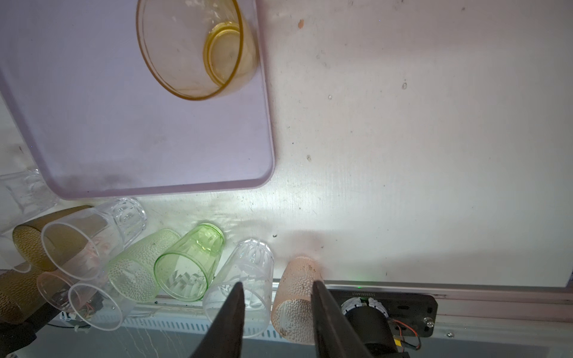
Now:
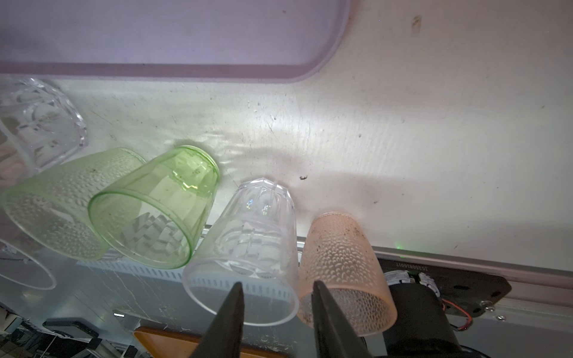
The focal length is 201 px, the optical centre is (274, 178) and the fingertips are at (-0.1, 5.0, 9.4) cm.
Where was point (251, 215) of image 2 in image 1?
[243, 261]
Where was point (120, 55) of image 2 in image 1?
[171, 181]
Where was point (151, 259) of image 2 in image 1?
[183, 296]
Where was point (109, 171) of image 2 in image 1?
[161, 243]
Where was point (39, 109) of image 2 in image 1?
[124, 212]
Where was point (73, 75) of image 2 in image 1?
[147, 194]
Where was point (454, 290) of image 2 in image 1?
[399, 310]
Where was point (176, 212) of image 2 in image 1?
[200, 261]
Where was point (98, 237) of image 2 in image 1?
[155, 283]
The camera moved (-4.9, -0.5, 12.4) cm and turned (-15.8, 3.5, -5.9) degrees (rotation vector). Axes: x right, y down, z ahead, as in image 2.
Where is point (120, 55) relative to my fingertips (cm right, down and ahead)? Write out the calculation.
In image 1: (171, 181)
Lens distortion: small, but non-square pixels can throw off triangulation
Depth ~ 14.8 cm
Right of the camera ~ -11.4 cm
Down from the camera ~ -8.6 cm
From the fingertips = (right, down, depth) - fingertips = (-11.4, -8.6, 14.8) - (-0.1, 5.0, 9.4) = (-11.3, -13.6, 5.4) cm
Between the fingers? no
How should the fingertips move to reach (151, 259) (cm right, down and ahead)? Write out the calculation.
In image 1: (183, 296)
Lens distortion: small, but non-square pixels can throw off triangulation
Depth ~ 16.0 cm
Right of the camera ~ -9.8 cm
Down from the camera ~ 6.1 cm
From the fingertips = (right, down, depth) - fingertips = (-9.8, 6.1, 16.0) - (-0.1, 5.0, 9.4) = (-9.7, 1.1, 6.6) cm
Between the fingers? no
